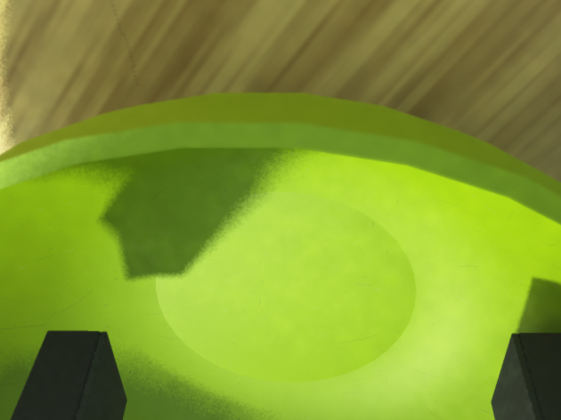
> How far apart are the jaw tips and the bowl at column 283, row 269?
[A] 12 mm
[B] 23 mm
[C] 3 mm
[D] 6 mm
B
> Give the lateral move that would center the gripper on the point at column 432, row 180.
[A] left: 21 mm
[B] right: 21 mm
B
> Distance of the point at column 348, row 204 from the lens?
[A] 191 mm
[B] 135 mm
[C] 271 mm
[D] 95 mm
B
